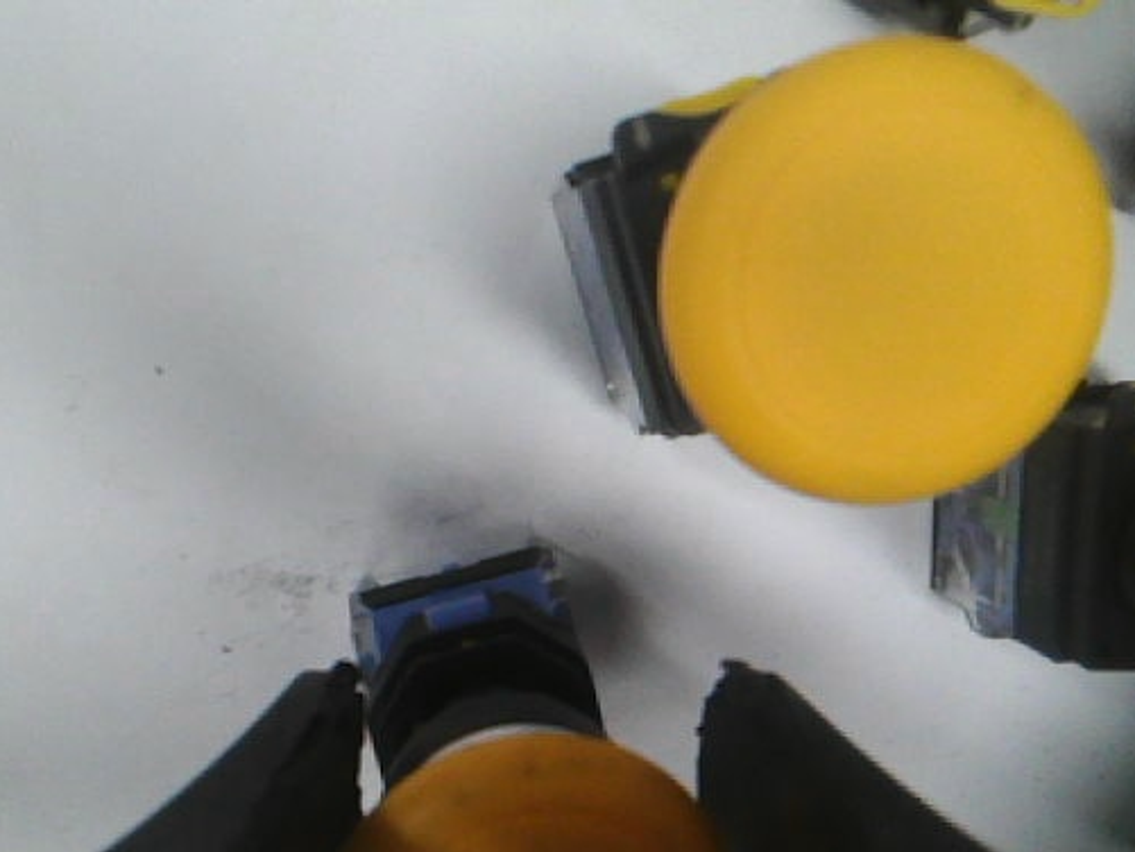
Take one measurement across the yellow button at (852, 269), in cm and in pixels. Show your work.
True span ≈ 3.7 cm
Edges: (660, 269), (1108, 269)
Span in the image = 1108 − 660 = 448 px
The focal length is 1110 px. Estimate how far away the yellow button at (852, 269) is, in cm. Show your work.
Distance = focal length × true span / span in the image = 1110 × 3.7 / 448 = 9.2 cm
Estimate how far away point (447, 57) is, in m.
0.156
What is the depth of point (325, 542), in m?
0.167
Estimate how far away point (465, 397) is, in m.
0.165
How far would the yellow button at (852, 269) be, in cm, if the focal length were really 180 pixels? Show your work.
Distance = focal length × true span / span in the image = 180 × 3.7 / 448 = 1.5 cm
